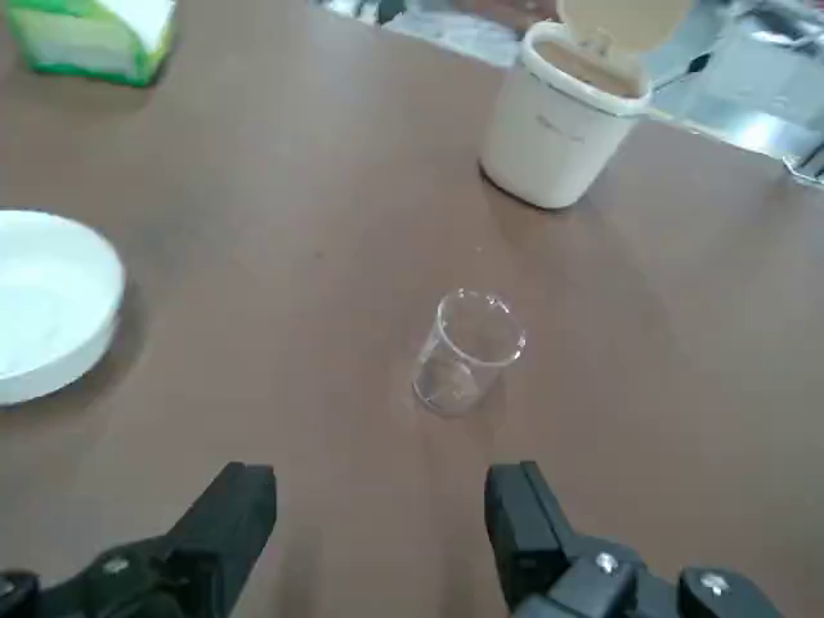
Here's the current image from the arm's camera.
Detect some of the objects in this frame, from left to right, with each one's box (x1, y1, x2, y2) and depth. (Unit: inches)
- white bowl: [0, 210, 125, 404], 11.7 in
- green tissue pack: [6, 0, 175, 86], 17.3 in
- clear plastic cup: [413, 288, 525, 415], 15.6 in

